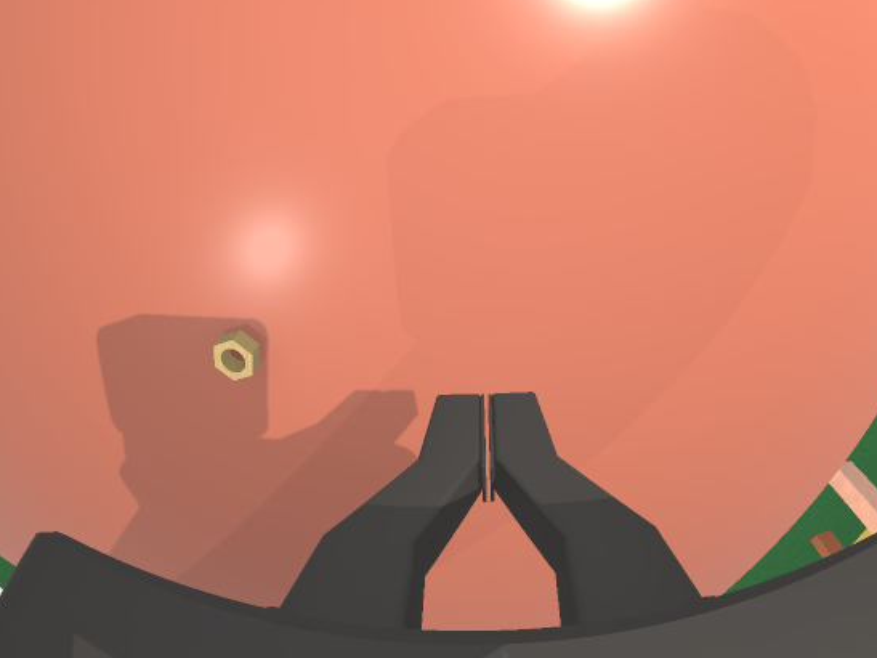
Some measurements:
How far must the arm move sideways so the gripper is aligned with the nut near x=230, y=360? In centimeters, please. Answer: 7.8 centimeters left
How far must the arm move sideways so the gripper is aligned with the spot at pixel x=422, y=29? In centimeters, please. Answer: 1.5 centimeters left
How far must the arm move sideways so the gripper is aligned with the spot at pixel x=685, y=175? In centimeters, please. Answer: 6.0 centimeters right
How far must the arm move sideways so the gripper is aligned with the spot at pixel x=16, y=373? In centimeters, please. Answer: 20.7 centimeters left
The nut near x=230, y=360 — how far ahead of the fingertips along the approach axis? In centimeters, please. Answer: About 3.2 centimeters
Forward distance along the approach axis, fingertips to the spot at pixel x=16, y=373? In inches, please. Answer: About 0.7 inches
